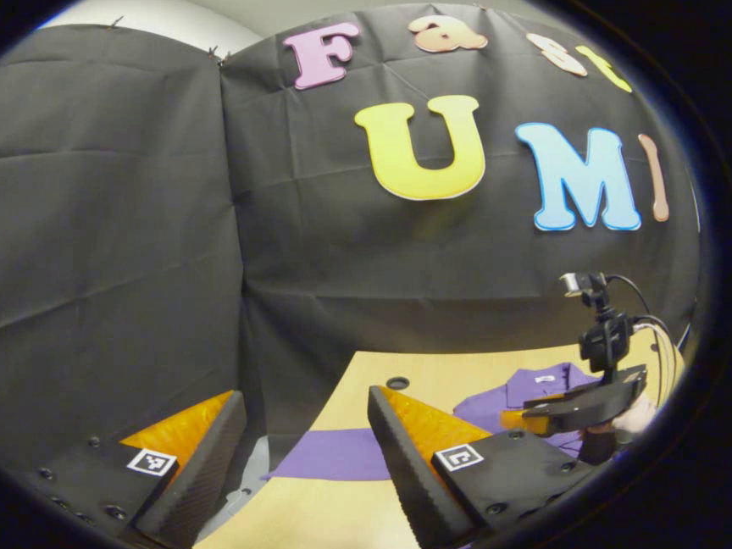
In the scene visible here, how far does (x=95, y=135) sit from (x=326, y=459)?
104.3 centimetres

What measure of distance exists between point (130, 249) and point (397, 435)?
2.487 ft

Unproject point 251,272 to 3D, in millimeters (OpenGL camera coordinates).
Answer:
(-410, 8, -911)

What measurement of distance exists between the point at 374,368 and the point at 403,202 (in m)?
0.531

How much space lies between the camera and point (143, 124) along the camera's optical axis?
499 mm

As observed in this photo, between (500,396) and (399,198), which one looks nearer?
(500,396)

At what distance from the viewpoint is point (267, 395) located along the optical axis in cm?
99.7

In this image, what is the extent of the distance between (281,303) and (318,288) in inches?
6.20

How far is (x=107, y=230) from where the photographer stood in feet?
1.424

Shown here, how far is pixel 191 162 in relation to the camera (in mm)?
706

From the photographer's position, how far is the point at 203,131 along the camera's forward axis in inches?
29.47

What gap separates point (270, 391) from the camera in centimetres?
99.5

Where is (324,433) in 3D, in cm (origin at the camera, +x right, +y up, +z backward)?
(-6.4, -36.6, -46.0)

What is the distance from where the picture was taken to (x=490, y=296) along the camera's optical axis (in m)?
0.700

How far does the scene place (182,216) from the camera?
0.684m

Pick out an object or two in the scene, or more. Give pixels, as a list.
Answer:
- shirt (524,390)

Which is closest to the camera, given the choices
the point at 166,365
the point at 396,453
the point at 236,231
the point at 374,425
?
the point at 396,453

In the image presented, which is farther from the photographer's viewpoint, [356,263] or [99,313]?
[356,263]
